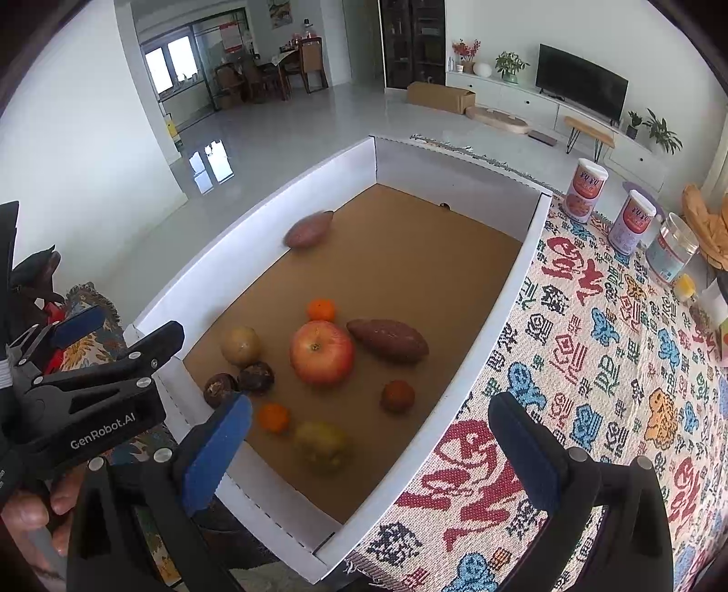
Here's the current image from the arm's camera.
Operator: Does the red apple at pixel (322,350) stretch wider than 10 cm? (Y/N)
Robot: N.
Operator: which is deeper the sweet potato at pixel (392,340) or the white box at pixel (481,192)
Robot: white box
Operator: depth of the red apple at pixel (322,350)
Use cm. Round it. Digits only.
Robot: 25
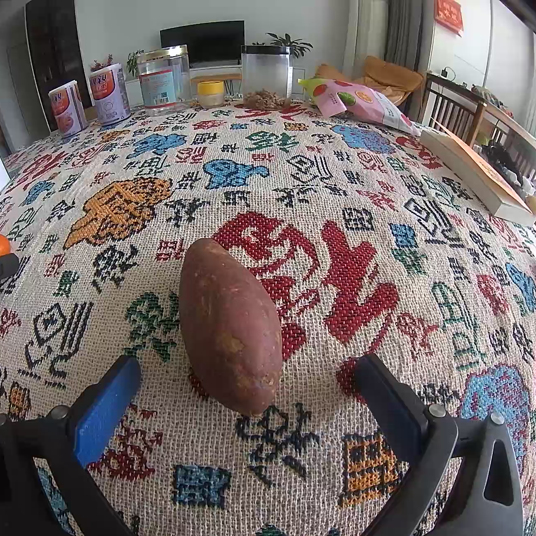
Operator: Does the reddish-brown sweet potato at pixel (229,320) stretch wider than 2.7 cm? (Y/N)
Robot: Y.
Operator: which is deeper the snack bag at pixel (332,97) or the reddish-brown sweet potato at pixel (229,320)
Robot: snack bag
